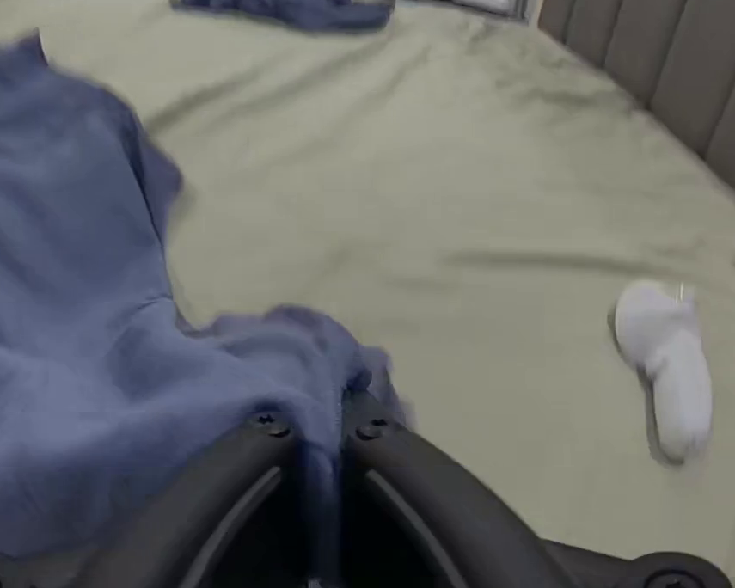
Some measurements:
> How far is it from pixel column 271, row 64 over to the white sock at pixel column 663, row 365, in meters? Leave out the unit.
0.499
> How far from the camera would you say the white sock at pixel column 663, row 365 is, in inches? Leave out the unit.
11.0
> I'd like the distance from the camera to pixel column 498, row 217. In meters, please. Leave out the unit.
0.387
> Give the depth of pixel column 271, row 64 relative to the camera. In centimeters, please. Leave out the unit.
52.0
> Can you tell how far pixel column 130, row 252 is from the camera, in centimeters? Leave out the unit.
25.8
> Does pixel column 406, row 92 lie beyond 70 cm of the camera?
no
